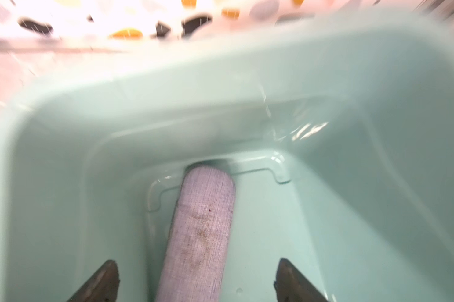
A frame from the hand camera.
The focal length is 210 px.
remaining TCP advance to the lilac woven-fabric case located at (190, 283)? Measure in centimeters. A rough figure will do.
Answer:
6 centimeters
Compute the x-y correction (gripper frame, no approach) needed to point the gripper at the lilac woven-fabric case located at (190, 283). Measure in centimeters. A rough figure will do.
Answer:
left 1 centimeter, down 10 centimeters
